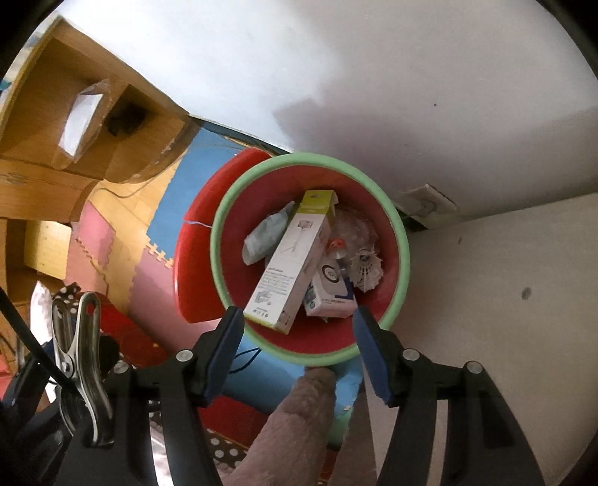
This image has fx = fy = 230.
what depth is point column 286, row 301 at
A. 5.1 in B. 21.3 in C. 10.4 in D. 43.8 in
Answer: C. 10.4 in
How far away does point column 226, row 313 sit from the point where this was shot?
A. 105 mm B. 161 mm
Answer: A. 105 mm
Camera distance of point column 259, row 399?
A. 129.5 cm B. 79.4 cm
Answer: B. 79.4 cm
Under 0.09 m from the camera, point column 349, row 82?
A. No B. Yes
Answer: A. No
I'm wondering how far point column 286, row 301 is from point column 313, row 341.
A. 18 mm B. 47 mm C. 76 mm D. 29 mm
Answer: C. 76 mm
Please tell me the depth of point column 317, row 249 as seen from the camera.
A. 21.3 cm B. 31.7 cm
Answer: B. 31.7 cm
